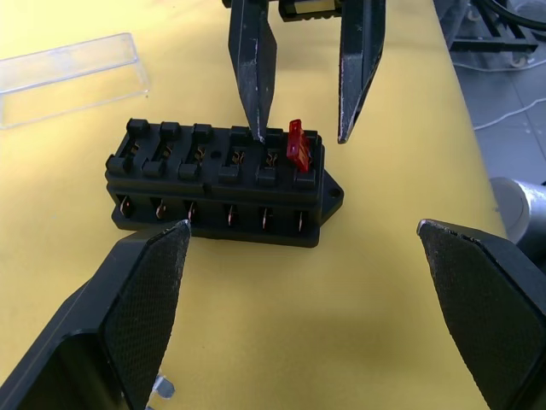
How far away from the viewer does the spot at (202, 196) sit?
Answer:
14.2 centimetres
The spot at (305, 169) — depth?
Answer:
13.8 centimetres
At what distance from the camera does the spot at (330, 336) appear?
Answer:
12.6 centimetres
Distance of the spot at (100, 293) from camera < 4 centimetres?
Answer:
No
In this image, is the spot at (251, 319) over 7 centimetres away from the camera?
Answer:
Yes
